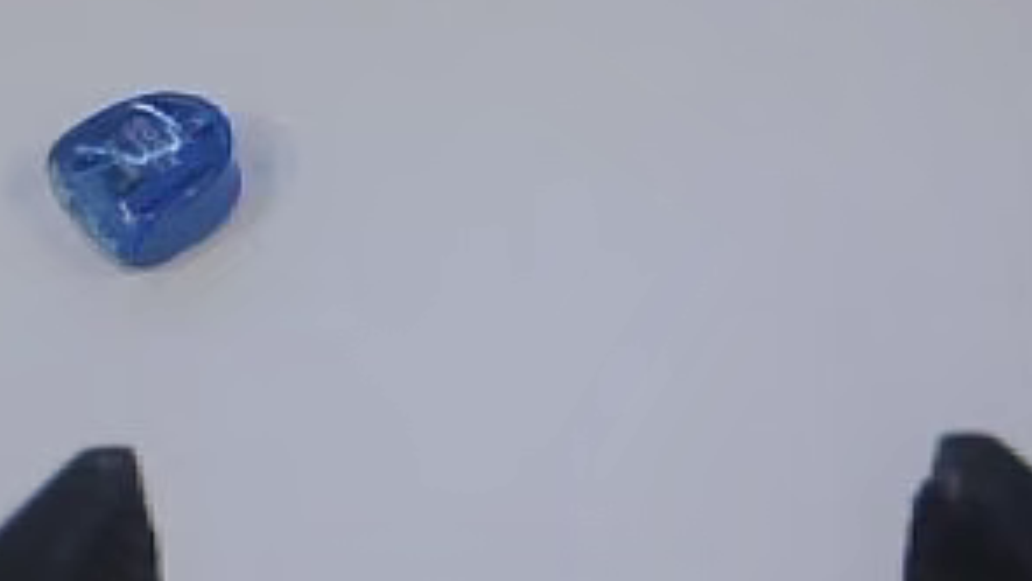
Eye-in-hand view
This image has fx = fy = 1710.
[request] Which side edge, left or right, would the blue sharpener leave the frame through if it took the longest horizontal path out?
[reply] right
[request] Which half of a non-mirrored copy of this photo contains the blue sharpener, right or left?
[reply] left
